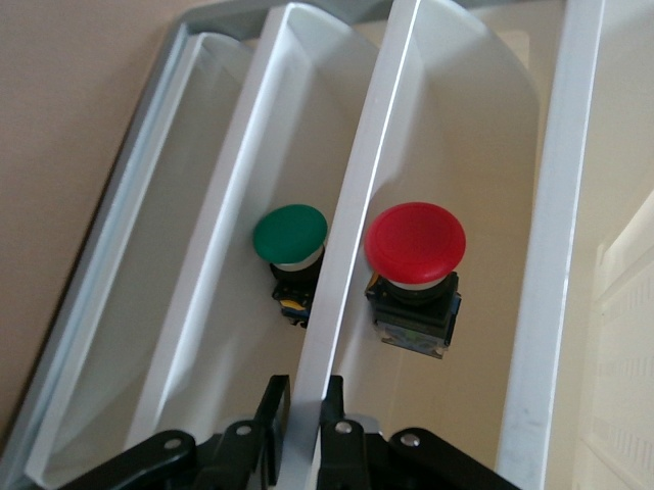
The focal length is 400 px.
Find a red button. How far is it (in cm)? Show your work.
Position in the image: (414, 244)
Opposite edges: (364, 242), (465, 242)
Size in pixels = 465 − 364 = 101 px
Actual size ≈ 3.8 cm
Depth = focal length × actual size ÷ size in pixels = 400 × 3.8 ÷ 101 = 15.0 cm
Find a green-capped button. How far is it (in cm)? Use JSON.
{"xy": [291, 232], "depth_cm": 21.0}
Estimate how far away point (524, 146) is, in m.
0.242
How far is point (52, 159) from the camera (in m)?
0.195
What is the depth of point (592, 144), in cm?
23.9
